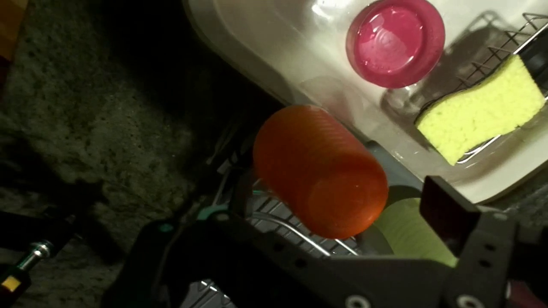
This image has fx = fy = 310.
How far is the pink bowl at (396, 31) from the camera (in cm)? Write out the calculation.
Actual size: about 12.9 cm
Opposite edges: (346, 44), (443, 44)
Apparent size = 443 - 346 = 97 px
Distance from the camera = focal length * actual size / apparent size = 310 * 12.9 / 97 = 41.2 cm
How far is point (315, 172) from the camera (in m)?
0.173
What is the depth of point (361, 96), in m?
0.488
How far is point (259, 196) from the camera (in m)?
0.316
